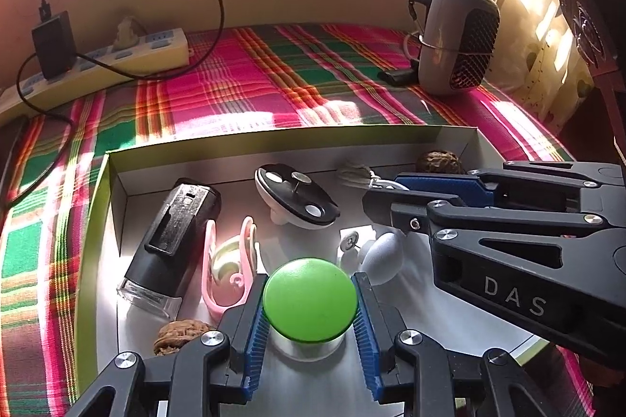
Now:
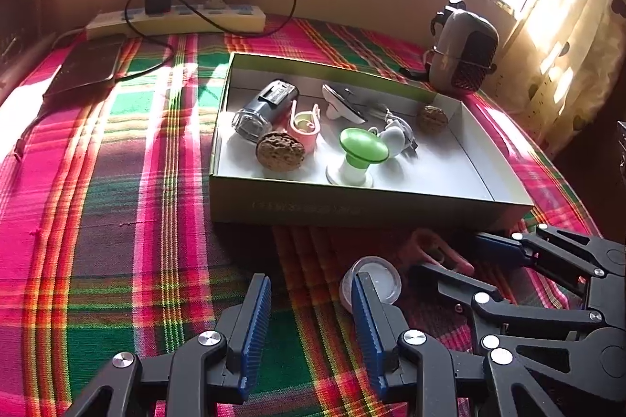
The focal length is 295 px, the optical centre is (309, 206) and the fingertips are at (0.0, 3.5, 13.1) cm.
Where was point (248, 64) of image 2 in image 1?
[139, 162]
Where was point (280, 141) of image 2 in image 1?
[182, 344]
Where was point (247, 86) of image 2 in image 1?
[151, 189]
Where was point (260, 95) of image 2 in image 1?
[149, 236]
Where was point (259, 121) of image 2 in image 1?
[149, 298]
